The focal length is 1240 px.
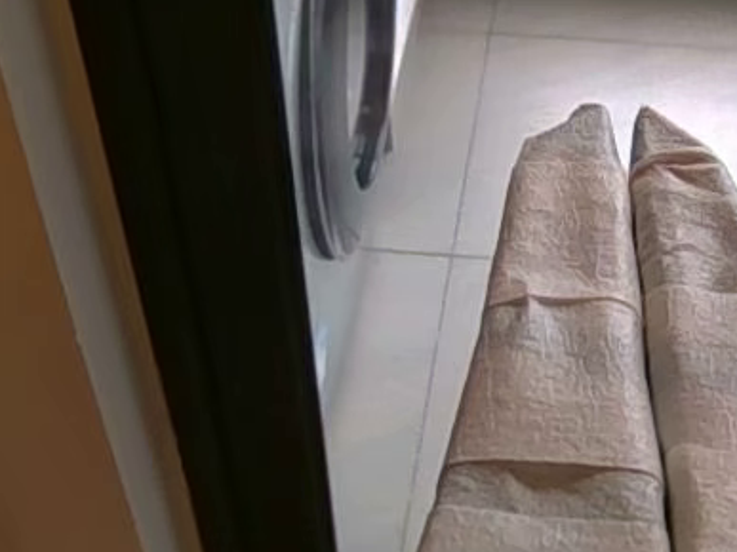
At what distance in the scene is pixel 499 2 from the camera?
2075mm

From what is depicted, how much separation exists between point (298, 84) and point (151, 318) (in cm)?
33.7

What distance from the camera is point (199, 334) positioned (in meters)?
0.894

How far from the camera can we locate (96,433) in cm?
83.4

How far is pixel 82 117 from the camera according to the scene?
74.6 cm

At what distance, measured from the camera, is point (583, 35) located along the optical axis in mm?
2010

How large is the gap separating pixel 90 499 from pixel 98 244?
19.7 cm

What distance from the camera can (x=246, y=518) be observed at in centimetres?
103.9

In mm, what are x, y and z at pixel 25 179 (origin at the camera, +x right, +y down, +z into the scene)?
(-183, -51, 695)

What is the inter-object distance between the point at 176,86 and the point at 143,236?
119 mm

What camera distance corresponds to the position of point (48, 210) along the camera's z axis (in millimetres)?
716

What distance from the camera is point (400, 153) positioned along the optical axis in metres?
1.848

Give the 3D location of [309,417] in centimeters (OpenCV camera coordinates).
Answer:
(-4.2, 10.9, 94.9)

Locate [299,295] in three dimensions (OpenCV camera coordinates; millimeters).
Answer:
(-45, 16, 872)

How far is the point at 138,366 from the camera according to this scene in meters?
0.879
